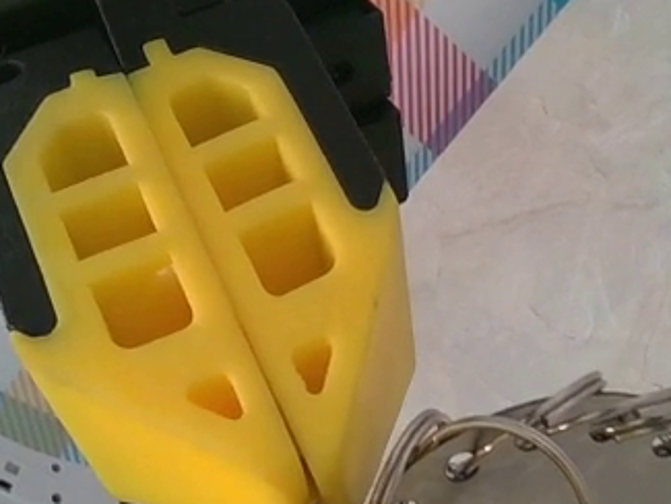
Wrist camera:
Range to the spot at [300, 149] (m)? 0.106 m
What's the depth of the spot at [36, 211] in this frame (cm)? 10.0 cm
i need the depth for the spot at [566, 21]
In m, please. 0.668 m
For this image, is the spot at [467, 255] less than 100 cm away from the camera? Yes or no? yes
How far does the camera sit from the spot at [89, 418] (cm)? 9.3 cm
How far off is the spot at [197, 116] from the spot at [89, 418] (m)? 0.043 m
